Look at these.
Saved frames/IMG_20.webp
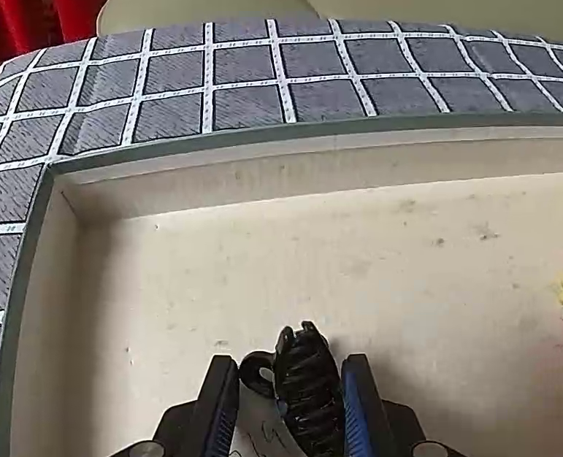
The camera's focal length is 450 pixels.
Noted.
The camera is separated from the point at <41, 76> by 24.3 cm.
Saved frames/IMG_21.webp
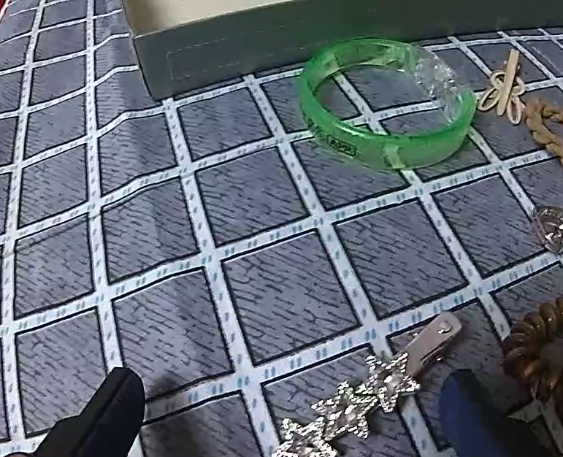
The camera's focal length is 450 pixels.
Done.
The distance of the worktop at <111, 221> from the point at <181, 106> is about 6.6 cm.
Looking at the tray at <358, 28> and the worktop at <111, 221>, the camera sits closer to the worktop.
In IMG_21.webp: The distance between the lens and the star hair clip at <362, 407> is 11.7 cm.
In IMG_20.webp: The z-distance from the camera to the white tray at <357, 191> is 17.6 cm.
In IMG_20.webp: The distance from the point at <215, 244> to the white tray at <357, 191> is 5.9 cm.
